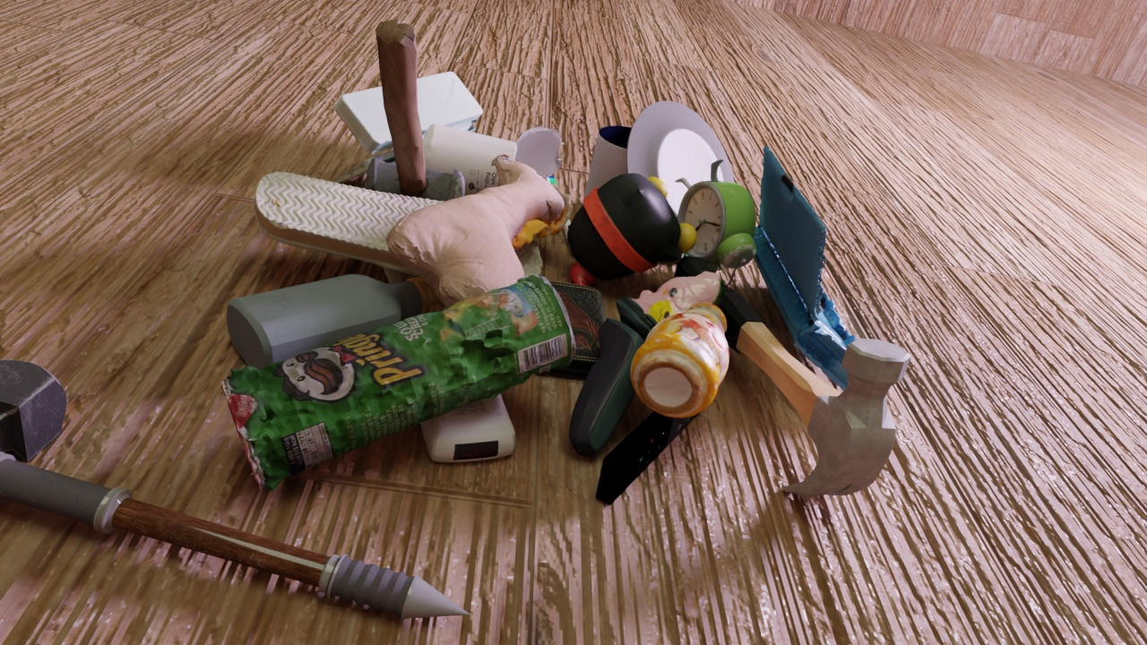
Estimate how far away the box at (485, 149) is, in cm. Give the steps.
Edges: (424, 158), (559, 161)
Real size across the line of sight ~ 15.0 cm
Apparent size = sqrt((559 - 424)**2 + (161 - 158)**2) = 135 px
Focal length ~ 820 px
Depth = focal length * real size / apparent size = 820 * 15.0 / 135 = 91.1 cm
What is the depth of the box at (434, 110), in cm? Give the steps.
Edges: (349, 131), (476, 100)
Real size across the line of sight ~ 14.8 cm
Apparent size = sqrt((476 - 349)**2 + (131 - 100)**2) = 131 px
Depth = focal length * real size / apparent size = 820 * 14.8 / 131 = 92.6 cm
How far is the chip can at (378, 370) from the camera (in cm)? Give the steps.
Edges: (237, 432), (572, 298)
Real size across the line of sight ~ 23.6 cm
Apparent size = sqrt((572 - 237)**2 + (432 - 298)**2) = 361 px
Depth = focal length * real size / apparent size = 820 * 23.6 / 361 = 53.6 cm
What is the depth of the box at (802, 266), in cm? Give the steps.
Edges: (766, 146), (825, 375)
Real size across the line of sight ~ 21.7 cm
Apparent size = sqrt((825 - 766)**2 + (375 - 146)**2) = 236 px
Depth = focal length * real size / apparent size = 820 * 21.7 / 236 = 75.4 cm
